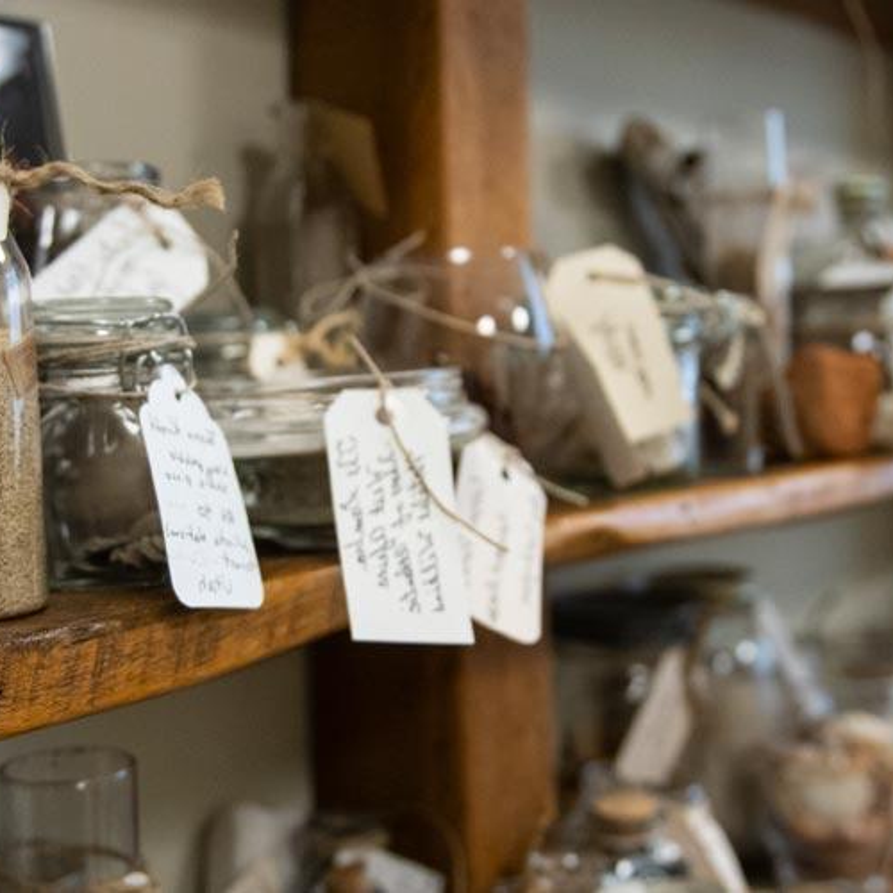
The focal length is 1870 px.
Find the depth of the small glass jar at (300, 443). Use centimeters.
Approx. 66.5 centimeters
